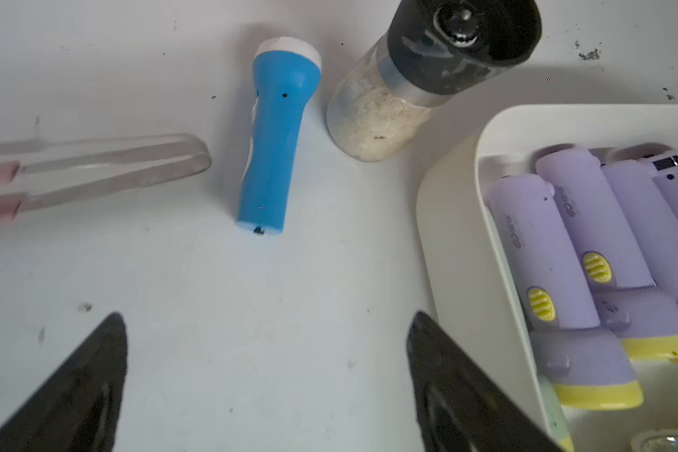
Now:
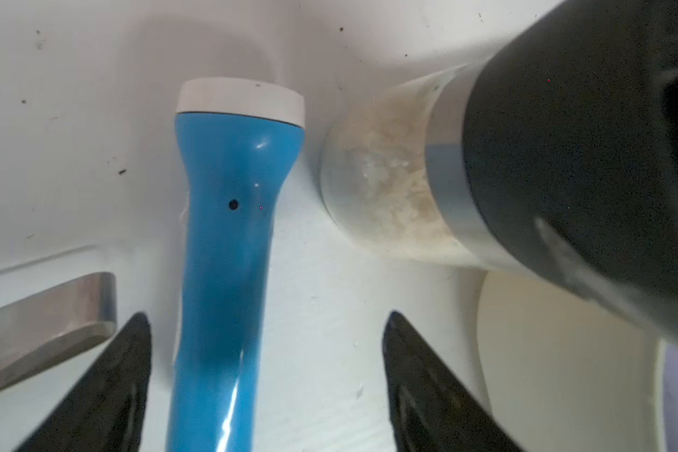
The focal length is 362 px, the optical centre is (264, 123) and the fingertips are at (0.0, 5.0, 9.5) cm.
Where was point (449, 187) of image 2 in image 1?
[389, 72]
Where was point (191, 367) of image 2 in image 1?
[257, 168]
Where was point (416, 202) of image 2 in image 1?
[377, 98]
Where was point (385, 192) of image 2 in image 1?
[361, 96]
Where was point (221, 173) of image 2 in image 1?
[278, 81]
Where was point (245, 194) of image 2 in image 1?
[290, 91]
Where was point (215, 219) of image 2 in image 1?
[274, 102]
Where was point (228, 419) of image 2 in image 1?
[275, 193]
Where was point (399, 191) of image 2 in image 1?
[368, 96]
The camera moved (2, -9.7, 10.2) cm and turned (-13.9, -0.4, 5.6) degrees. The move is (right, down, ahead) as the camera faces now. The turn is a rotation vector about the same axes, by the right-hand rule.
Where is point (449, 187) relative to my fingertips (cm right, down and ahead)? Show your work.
Same point in image 1: (389, 72)
Lens distortion: small
Without the rotation = (389, 72) rotated by (13.9, 0.4, -5.6) degrees = (390, -36)
Parallax in y = -36 - 187 = -223 px
Pixels from centre = -36 - 123 = -159 px
Depth = (focal length * move down - pixels from centre * move ahead) / parallax = (362 * (-9.7) - (-159) * 10.2) / (-223) = (-3511.4 - (-1621.8)) / (-223) = -1889.6 / (-223) = 8.5 cm
Right of the camera = (x - centre x) * depth / focal length = (449 - 264) * 8.5 / 362 = 4.3 cm
Down from the camera = (y - centre y) * depth / focal length = (187 - 123) * 8.5 / 362 = 1.5 cm
Offset = (right, down, depth) - fingertips = (4.3, 1.5, 8.5) - (0.0, 5.0, 9.5) = (4.3, -3.5, -1.0) cm
Between the fingers? no
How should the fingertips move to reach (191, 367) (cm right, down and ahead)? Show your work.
Same point in image 1: (257, 168)
Lens distortion: small
Without the rotation = (257, 168) rotated by (13.9, 0.4, -5.6) degrees = (260, 80)
Parallax in y = 80 - 367 = -287 px
Pixels from centre = 80 - 123 = -43 px
Depth = (focal length * move down - pixels from centre * move ahead) / parallax = (362 * (-9.7) - (-43) * 10.2) / (-287) = (-3511.4 - (-438.6)) / (-287) = -3072.8 / (-287) = 10.7 cm
Right of the camera: about -2.2 cm
Down from the camera: about 6.8 cm
Offset = (right, down, depth) - fingertips = (-2.2, 6.8, 10.7) - (0.0, 5.0, 9.5) = (-2.2, 1.8, 1.2) cm
Between the fingers? no
